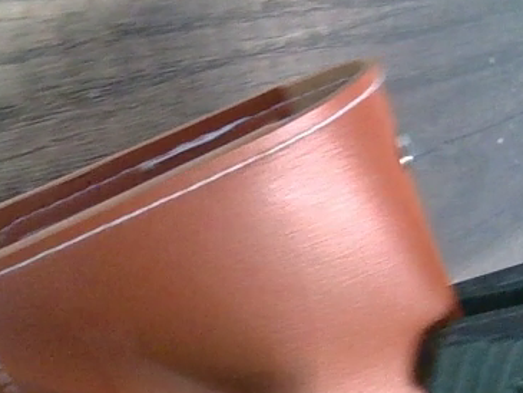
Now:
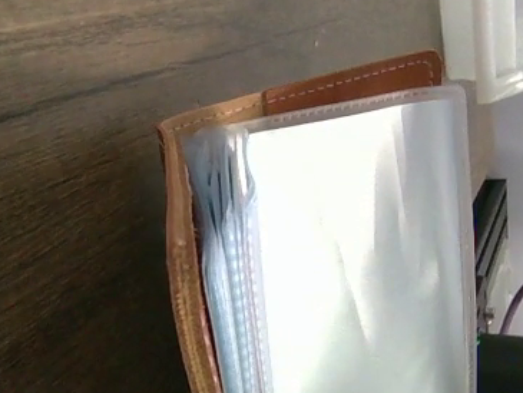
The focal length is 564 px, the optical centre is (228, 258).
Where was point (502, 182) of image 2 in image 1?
out of view
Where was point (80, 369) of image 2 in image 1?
out of view
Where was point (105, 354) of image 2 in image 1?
out of view
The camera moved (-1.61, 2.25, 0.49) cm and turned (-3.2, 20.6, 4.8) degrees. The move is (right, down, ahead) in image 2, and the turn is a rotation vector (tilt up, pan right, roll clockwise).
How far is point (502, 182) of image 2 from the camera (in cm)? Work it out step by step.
Match in image 1: out of view, so can't triangulate
Depth by eye ≈ 62.8 cm
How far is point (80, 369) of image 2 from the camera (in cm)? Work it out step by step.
Match in image 1: out of view, so can't triangulate
Depth by eye ≈ 11.7 cm
